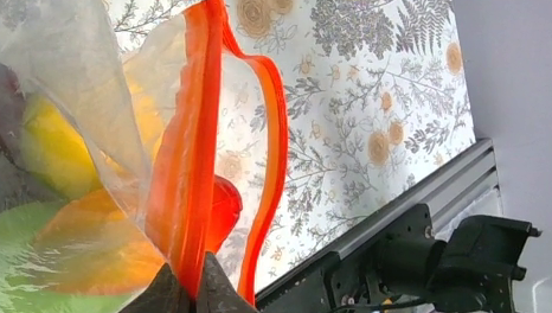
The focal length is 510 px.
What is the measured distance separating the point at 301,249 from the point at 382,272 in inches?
4.55

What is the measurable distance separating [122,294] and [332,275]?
355mm

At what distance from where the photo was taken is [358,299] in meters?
0.543

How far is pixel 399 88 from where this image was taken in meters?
0.630

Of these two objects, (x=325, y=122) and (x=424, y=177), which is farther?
(x=424, y=177)

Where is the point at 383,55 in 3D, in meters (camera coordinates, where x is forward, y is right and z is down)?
(0.608, 0.117, -0.113)

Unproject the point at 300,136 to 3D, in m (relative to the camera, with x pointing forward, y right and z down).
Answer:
(0.501, 0.021, -0.018)

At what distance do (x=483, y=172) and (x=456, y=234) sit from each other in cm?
28.4

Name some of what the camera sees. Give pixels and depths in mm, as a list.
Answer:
- green fruit (21,298): 201 mm

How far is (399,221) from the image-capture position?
0.602 m

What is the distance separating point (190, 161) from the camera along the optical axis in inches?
4.69

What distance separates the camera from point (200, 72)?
0.136m

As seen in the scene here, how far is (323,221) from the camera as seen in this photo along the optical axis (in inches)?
20.53

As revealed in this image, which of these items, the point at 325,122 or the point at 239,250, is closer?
the point at 239,250

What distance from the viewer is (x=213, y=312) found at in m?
0.094

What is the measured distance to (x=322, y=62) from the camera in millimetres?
531

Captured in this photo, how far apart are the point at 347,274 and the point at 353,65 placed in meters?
0.220

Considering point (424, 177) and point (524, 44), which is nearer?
point (424, 177)
